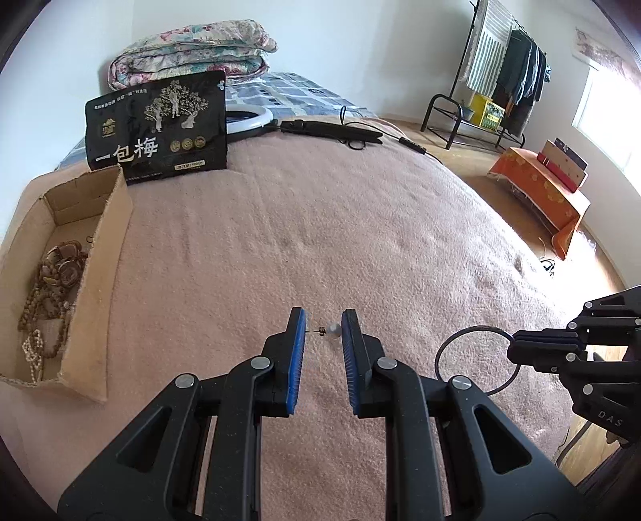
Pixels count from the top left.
**Question:** how far away is the point at 247,363 from the camera in this shot
Use millimeters.
**Answer:** 76 mm.

**Question:** how far between the pearl earring near 332,330 and the black pouch near 160,128
Use millimeters.
**Answer:** 347 mm.

**Question:** How far is the point at 406,60 from me, looking through this camera, in millimeters?
**Answer:** 1430 mm.

**Question:** What is the depth value of the pink blanket near 360,224, in millimeters?
**Answer:** 292 mm.

**Question:** Is the pearl earring near 332,330 in front of the black pouch near 160,128, as seen from the camera?
**Answer:** Yes.

**Question:** Checking: how far is the point at 339,59 from my camera right now, in millimeters?
**Answer:** 1316 mm.

**Question:** Find the distance between the point at 204,391 and the camera. Use millimeters.
**Answer:** 64 mm.

**Question:** What's the distance to the point at 187,307 from the camera position, in millimeters?
**Answer:** 186 mm.

